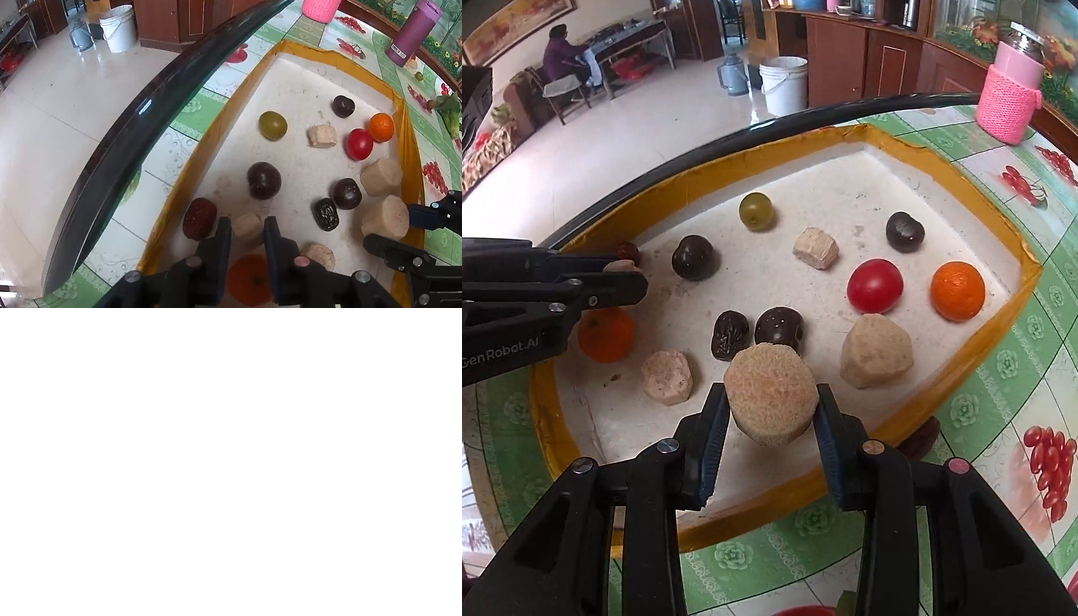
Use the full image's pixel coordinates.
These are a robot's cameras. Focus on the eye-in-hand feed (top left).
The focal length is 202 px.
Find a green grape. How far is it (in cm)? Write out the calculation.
Pixel: (273, 125)
Endpoints: (261, 114), (283, 136)
Size in the image = sqrt((283 - 261)^2 + (136 - 114)^2) = 31 px
Real size ≈ 2.6 cm
Depth = focal length * real size / size in the image = 202 * 2.6 / 31 = 16.9 cm
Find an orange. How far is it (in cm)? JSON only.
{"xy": [249, 279], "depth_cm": 10.6}
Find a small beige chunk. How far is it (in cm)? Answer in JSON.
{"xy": [248, 228], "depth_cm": 11.6}
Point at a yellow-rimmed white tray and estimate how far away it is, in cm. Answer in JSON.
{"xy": [409, 129], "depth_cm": 17.8}
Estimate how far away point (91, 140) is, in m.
0.911
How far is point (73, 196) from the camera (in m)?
0.135
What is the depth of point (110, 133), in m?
0.168
